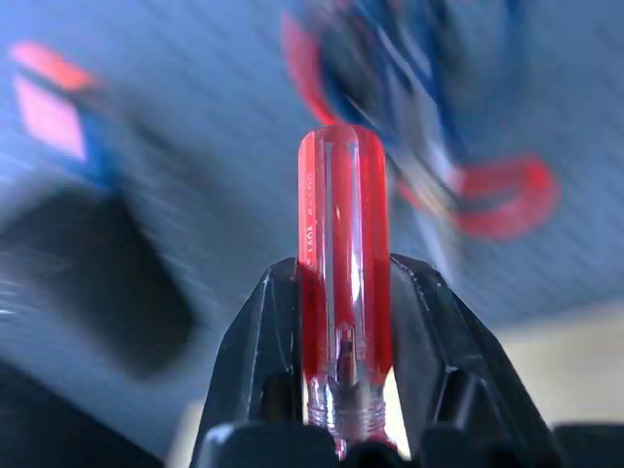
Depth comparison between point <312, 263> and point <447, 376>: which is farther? point <312, 263>
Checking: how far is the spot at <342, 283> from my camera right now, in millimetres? 92 millimetres
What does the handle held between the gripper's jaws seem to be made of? It seems to be made of shiny, translucent plastic.
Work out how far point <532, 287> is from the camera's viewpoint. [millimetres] 336 millimetres
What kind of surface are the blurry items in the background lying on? A blue-grey surface
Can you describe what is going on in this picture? A black two-jawed gripper is holding a tool by its shiny red, see-through handle. Behind it, out of focus, are a red and blue item with loop-shaped parts, a dark object, and something with pink, orange and blue colours. They lie on a blue-grey surface, with a pale cream area at the lower right.
